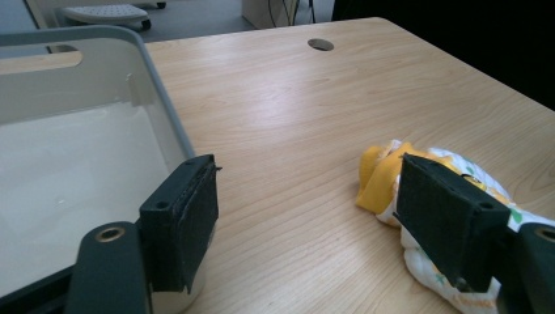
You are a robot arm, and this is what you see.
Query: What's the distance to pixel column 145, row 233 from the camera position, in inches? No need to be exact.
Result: 3 inches
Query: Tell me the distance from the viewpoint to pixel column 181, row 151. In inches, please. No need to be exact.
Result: 7 inches
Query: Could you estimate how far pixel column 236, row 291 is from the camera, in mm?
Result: 210 millimetres
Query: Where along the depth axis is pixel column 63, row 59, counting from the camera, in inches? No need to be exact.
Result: 11 inches
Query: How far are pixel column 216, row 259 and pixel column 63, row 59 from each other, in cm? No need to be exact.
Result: 26 centimetres
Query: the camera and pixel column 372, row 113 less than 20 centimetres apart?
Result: no
